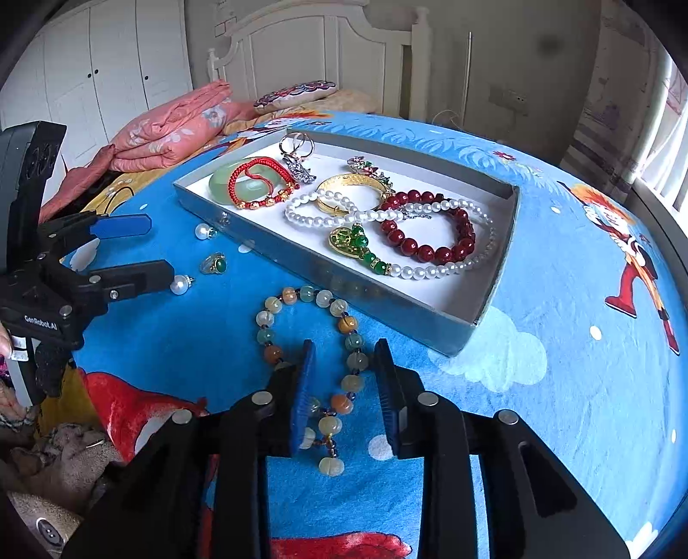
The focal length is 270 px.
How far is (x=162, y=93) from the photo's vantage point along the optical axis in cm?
131.8

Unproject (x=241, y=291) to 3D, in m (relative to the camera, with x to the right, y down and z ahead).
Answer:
(-0.068, 0.005, 0.162)

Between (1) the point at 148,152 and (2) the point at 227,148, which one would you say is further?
(1) the point at 148,152

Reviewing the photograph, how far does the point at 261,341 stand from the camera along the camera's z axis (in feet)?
0.444

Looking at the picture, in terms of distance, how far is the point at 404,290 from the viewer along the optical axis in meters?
0.155

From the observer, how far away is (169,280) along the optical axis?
130 millimetres

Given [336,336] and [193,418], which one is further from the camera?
[336,336]

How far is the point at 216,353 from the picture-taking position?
13.2 cm

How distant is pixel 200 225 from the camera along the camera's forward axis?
19.5 cm

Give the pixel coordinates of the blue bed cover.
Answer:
(559,409)

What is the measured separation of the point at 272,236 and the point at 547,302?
188 millimetres

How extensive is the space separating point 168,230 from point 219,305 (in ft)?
0.436

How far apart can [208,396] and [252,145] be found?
11.16 inches

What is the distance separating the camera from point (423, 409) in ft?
0.235

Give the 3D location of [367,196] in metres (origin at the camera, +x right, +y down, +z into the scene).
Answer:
(0.019, -0.078, 0.226)

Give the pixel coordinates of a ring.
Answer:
(214,263)

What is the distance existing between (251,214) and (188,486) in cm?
21.0

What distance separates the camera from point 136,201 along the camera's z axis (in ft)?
0.909

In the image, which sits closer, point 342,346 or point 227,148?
point 342,346
